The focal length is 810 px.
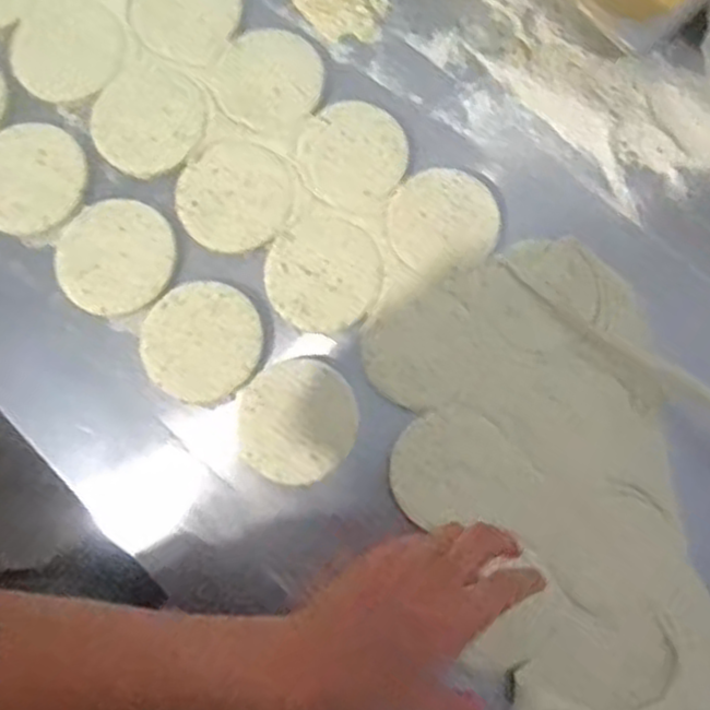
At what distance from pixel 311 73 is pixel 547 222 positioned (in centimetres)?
25.1

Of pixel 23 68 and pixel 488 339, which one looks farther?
pixel 23 68

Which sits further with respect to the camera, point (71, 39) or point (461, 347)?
point (71, 39)

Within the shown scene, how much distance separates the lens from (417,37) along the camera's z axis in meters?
0.726

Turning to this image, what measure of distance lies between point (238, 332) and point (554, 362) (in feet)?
0.875

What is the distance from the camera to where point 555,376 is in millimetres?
672

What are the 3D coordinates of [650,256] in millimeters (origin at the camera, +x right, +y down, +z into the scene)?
(266, -89, 705)

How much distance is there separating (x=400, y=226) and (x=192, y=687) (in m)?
0.387

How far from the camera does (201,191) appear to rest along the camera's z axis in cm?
70.8

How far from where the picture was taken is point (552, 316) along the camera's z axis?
2.190 feet

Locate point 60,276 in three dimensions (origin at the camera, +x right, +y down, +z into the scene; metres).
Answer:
(-0.248, -0.069, 0.722)

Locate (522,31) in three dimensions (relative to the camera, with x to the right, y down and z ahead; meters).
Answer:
(0.153, -0.299, 0.712)

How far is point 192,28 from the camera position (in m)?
0.725

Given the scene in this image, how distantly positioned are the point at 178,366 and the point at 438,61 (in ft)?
1.171

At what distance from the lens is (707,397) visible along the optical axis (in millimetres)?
690

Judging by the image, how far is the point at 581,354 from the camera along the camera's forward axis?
0.664 meters

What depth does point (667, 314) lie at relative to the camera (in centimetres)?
70.2

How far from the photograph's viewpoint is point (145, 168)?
0.713 meters

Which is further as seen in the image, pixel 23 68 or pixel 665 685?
pixel 23 68

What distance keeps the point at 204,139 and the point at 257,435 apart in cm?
25.8

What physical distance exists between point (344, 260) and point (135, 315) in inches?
7.18
